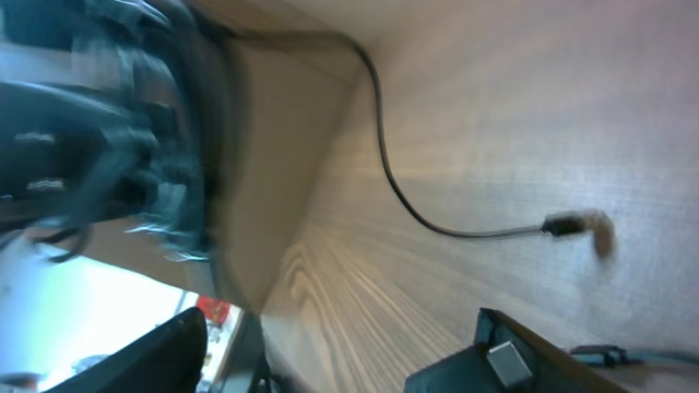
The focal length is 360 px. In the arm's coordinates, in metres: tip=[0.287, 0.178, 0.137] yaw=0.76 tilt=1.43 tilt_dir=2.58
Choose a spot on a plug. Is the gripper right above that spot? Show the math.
Plug: pixel (563, 227)
Spot straight below the gripper: below the image
Gap right in the image ≈ 0.004 m
Gap up in the image ≈ 0.104 m
Image right, in the arm's axes = (cos(yaw), sin(yaw)) = (cos(0.76), sin(0.76)) = (0.725, 0.689)
Image up, in the arm's axes = (-sin(yaw), cos(yaw)) = (-0.689, 0.725)
Move = gap right × image right + gap up × image up = 0.004 × (0.725, 0.689) + 0.104 × (-0.689, 0.725) = (-0.069, 0.078) m
New position = tip + move = (0.287, 0.178) + (-0.069, 0.078) = (0.218, 0.256) m
Length of the move = √((-0.069)² + 0.078²) = 0.104 m
Lined up (within 0.02 m)? 0.104 ≥ 0.02, so no
